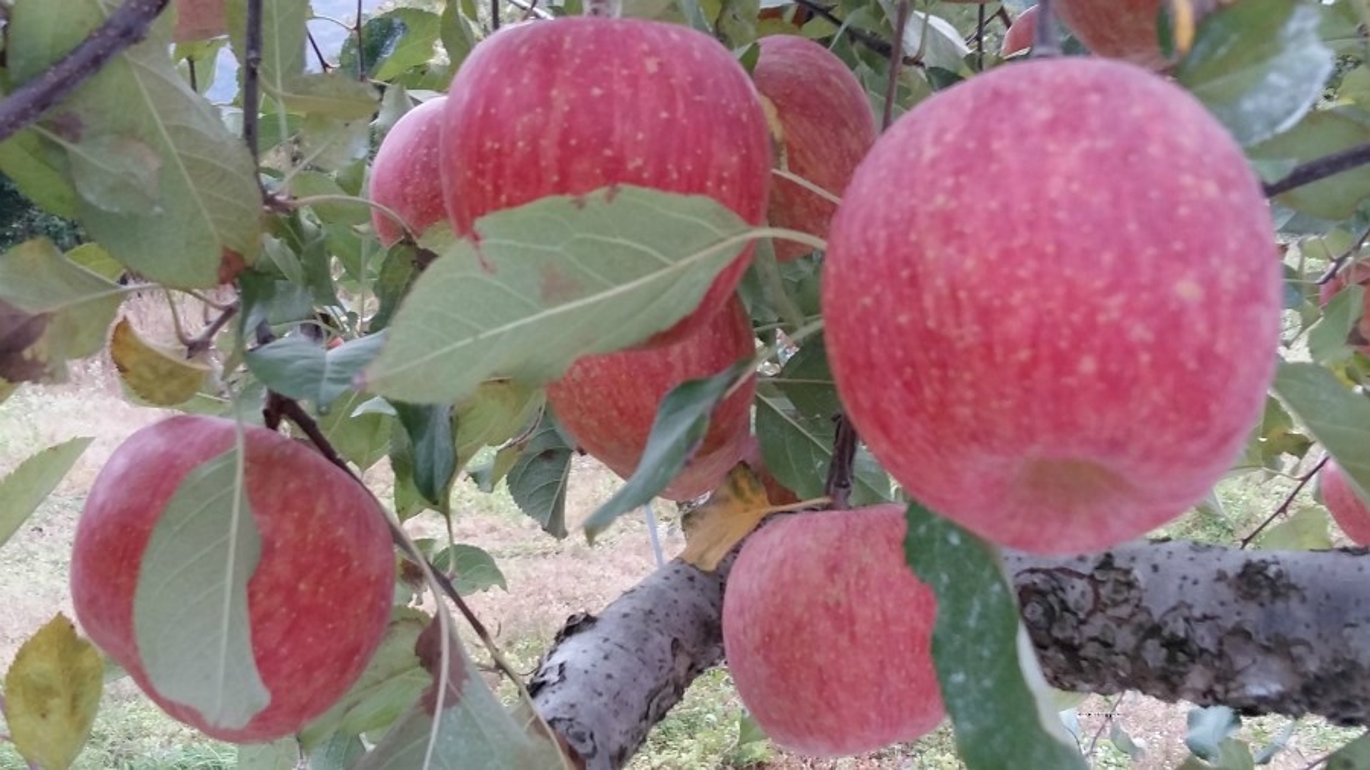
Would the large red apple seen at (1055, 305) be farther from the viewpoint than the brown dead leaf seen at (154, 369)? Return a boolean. false
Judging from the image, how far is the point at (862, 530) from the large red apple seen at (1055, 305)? around 197 millimetres
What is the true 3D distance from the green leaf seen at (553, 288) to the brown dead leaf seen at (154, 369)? around 165 millimetres
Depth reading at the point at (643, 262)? around 297 millimetres
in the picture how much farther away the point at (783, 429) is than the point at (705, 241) around 220 millimetres
